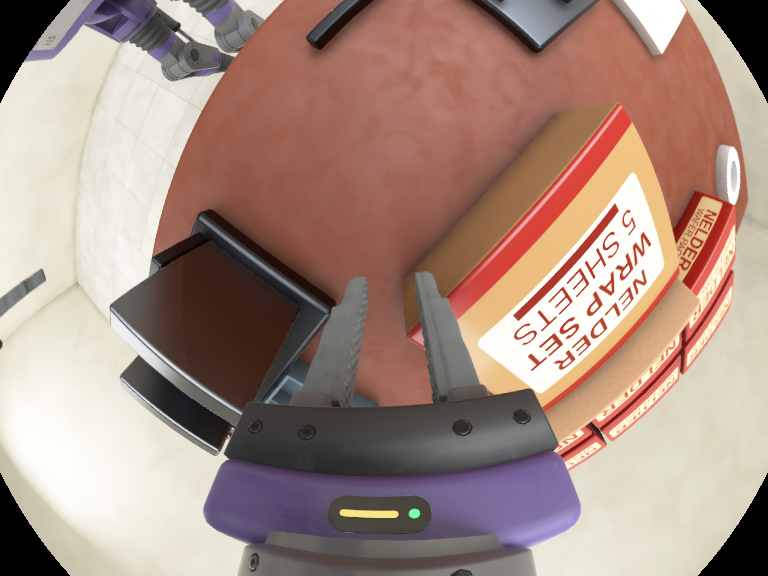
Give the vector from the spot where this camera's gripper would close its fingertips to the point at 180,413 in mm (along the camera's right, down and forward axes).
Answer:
(-189, 115, -8)

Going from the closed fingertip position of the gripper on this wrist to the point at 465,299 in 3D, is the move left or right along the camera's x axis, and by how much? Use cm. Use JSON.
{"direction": "right", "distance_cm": 4.9}

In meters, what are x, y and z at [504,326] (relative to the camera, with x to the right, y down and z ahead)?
(0.089, 0.029, 0.174)

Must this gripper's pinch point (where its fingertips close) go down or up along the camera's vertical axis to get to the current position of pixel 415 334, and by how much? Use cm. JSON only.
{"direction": "down", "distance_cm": 3.4}

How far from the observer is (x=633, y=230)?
0.133 meters

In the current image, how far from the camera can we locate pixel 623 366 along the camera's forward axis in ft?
0.596

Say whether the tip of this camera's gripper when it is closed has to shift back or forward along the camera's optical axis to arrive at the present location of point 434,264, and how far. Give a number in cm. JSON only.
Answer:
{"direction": "forward", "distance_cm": 4.6}

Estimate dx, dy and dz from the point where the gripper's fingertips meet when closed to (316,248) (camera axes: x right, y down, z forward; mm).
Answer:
(-71, -38, 77)

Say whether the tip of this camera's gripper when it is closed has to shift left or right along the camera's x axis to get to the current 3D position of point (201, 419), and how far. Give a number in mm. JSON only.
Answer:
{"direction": "left", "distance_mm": 173}

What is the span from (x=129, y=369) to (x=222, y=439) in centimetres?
11.2

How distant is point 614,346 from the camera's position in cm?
18.7

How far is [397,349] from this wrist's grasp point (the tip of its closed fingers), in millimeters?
152

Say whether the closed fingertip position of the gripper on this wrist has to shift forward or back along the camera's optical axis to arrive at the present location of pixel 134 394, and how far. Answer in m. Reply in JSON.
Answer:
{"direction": "back", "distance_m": 0.029}

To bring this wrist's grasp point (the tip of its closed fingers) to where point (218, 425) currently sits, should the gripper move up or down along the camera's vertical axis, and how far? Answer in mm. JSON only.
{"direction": "down", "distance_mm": 130}

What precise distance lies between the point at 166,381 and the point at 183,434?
5.2 cm

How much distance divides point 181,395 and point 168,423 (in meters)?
0.032

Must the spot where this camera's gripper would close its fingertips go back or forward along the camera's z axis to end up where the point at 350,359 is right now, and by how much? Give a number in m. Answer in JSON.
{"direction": "back", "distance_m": 0.069}

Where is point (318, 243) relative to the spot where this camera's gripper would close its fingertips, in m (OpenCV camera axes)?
(-0.069, -0.042, 0.075)

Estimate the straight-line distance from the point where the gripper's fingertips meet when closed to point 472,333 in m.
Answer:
0.069

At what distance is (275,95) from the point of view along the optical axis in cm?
17.6
